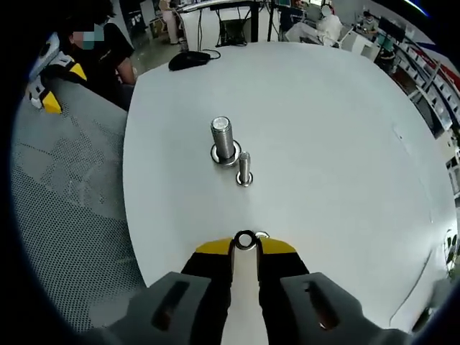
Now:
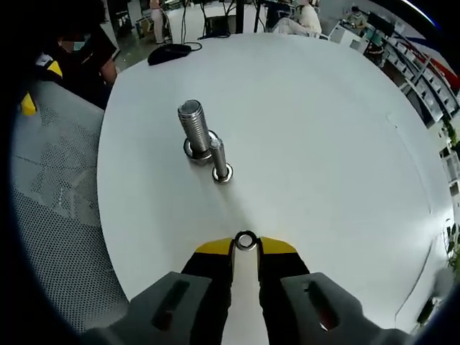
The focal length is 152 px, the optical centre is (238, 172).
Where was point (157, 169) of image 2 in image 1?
[184, 171]
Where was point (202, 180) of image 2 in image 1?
[224, 183]
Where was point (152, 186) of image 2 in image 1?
[179, 186]
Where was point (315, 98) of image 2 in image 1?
[326, 111]
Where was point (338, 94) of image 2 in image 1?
[348, 107]
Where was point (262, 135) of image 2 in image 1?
[278, 146]
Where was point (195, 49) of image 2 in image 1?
[215, 58]
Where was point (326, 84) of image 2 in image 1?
[338, 96]
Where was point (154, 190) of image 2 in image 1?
[181, 190]
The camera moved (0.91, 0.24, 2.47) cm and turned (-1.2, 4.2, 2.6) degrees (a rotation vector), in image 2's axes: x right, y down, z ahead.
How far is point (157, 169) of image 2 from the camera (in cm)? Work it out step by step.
Same point in image 1: (184, 171)
Lens distortion: too large to triangulate
Estimated depth ≈ 15.7 cm
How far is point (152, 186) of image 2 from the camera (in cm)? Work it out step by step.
Same point in image 1: (179, 186)
Lens distortion: too large to triangulate
Estimated depth ≈ 14.9 cm
